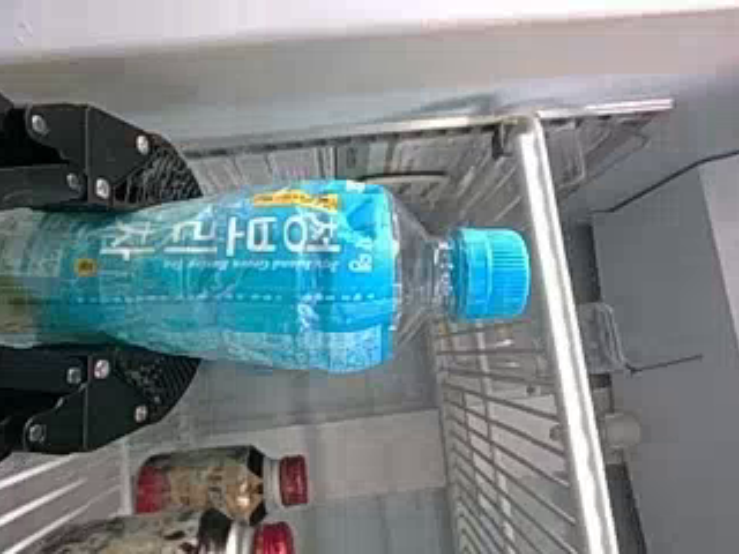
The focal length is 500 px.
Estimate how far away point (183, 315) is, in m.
0.123
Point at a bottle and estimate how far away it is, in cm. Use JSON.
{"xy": [227, 478], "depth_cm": 37.6}
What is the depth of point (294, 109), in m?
0.253
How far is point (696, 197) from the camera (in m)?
0.410
